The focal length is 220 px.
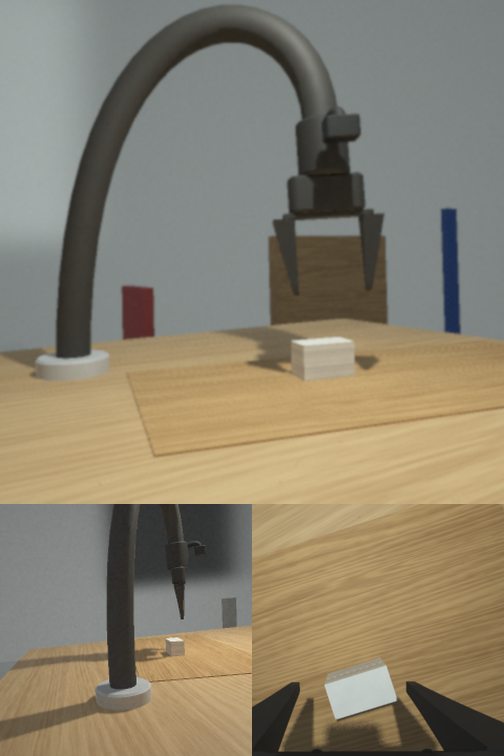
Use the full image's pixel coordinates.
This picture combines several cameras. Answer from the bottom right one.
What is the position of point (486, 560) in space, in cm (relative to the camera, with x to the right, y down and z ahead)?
(12.3, -8.2, 27.4)

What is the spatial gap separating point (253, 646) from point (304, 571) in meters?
0.109

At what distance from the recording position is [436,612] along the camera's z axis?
0.270 m

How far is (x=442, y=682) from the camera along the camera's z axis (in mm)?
277

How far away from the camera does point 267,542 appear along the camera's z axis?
0.775 ft

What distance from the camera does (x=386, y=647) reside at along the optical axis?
26.4 centimetres

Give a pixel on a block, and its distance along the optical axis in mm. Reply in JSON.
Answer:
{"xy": [359, 688], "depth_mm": 222}

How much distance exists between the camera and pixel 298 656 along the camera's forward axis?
25.0 centimetres

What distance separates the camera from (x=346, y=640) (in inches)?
10.12

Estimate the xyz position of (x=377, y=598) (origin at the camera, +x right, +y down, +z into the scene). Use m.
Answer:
(-0.002, -0.037, 0.259)

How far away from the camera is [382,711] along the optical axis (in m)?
0.269

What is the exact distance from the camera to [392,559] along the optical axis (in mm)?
258
